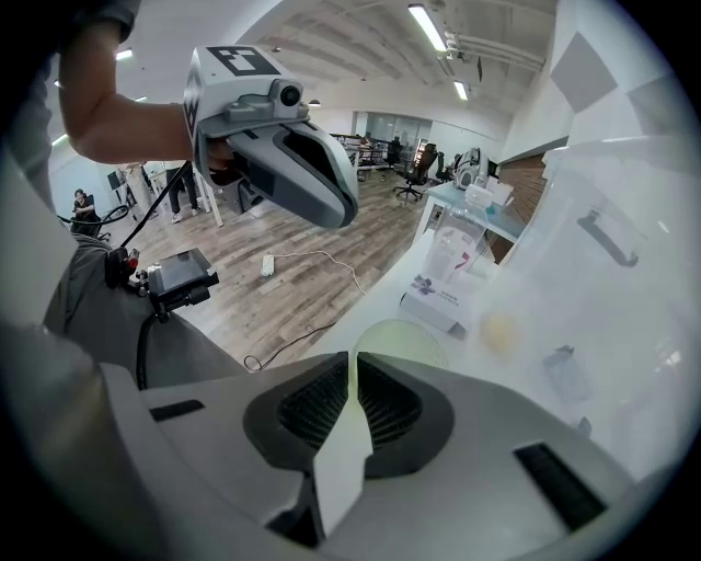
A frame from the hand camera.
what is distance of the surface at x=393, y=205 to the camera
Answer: 2.76 m
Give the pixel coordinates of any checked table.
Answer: checked table not visible
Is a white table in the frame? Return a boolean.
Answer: true
